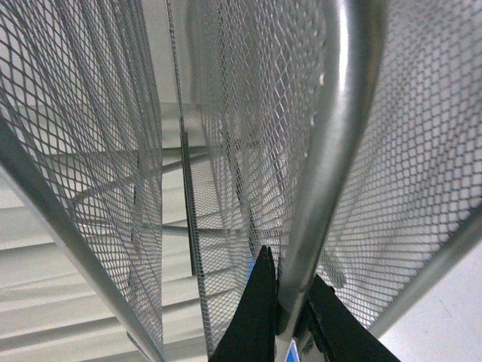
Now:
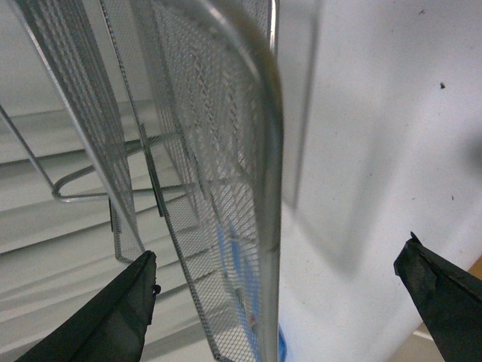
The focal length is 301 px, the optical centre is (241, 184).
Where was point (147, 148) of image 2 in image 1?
[184, 162]
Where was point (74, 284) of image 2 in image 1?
[82, 286]
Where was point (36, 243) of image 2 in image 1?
[45, 242]
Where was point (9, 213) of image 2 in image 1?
[18, 209]
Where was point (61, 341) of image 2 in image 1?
on the gripper
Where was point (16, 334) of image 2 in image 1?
[18, 326]
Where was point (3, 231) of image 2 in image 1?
[10, 227]
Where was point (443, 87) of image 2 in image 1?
out of view
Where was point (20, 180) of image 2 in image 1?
hidden
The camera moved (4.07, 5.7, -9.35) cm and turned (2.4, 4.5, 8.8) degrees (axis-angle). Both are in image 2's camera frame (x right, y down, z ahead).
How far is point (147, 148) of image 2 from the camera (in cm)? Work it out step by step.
Same point in image 1: (184, 162)
Lens distortion: small
Corrected for the turn = (184, 162) rotated by (-2.4, -4.5, -8.8) degrees = (157, 185)
Parallax in y = 185 − 148 = 37 px
Pixels from centre = 185 − 184 = 1 px
Depth = (focal length × move down − pixels from centre × move ahead) ÷ parallax = (301 × 5.7 − 1 × (-9.35)) ÷ 37 = (1715.7 − (-9.35)) ÷ 37 = 1725.05 ÷ 37 = 46.6 cm
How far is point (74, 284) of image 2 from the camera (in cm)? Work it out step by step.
Same point in image 1: (82, 286)
Lens distortion: small
Corrected for the turn = (82, 286) rotated by (-2.4, -4.5, -8.8) degrees = (67, 332)
Parallax in y = 332 − 284 = 48 px
Pixels from centre = 332 − 184 = 148 px
Depth = (focal length × move down − pixels from centre × move ahead) ÷ parallax = (301 × 5.7 − 148 × (-9.35)) ÷ 48 = (1715.7 − (-1383.8)) ÷ 48 = 3099.5 ÷ 48 = 64.6 cm
